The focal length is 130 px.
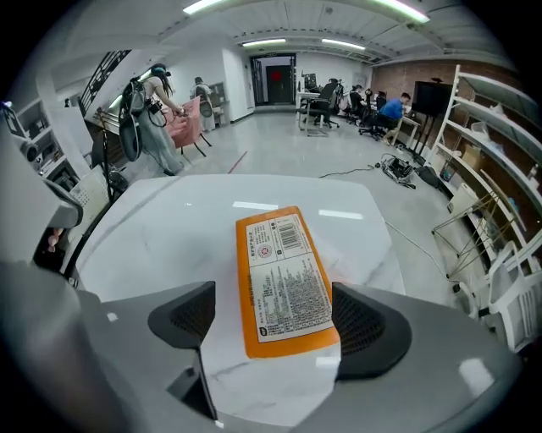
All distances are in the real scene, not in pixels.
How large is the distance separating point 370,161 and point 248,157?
1597mm

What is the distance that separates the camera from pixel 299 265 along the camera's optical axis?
0.122 m

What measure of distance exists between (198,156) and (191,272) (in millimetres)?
2035

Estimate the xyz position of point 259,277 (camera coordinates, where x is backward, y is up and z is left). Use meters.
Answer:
(-0.120, -0.056, 0.011)

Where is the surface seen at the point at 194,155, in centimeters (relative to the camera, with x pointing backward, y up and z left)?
(-172.3, 104.8, 120.9)

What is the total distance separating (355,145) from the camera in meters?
1.743

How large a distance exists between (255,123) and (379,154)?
299.9 cm

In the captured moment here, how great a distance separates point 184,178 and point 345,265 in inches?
20.80

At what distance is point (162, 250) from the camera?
8.73 inches

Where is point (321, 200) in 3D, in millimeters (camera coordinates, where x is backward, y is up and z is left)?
(-283, 47, -117)

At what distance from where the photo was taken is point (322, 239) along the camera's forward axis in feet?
0.726

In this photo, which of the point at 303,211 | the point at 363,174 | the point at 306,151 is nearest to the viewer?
the point at 303,211

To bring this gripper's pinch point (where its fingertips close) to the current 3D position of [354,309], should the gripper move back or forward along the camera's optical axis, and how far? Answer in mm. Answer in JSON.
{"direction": "back", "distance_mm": 65}

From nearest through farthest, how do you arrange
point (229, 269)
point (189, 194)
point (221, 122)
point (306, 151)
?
point (229, 269) → point (189, 194) → point (306, 151) → point (221, 122)

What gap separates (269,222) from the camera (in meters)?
0.158

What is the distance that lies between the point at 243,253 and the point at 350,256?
0.584 feet

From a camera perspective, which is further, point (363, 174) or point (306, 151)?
point (306, 151)

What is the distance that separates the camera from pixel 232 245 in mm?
225

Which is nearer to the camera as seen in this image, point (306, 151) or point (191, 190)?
point (191, 190)

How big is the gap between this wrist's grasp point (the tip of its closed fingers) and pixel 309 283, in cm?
4.4

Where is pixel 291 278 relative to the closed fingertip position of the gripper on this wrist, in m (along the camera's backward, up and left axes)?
(-0.009, -0.002, -0.027)

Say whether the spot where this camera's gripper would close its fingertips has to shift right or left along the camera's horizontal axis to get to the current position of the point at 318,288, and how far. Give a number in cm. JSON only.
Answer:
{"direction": "right", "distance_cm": 5.1}

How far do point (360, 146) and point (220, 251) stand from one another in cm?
252.8

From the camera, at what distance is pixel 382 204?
2.816 ft

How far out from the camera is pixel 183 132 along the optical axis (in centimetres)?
126.9

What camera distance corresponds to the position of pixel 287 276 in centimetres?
11.7

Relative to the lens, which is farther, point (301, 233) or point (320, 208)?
point (320, 208)
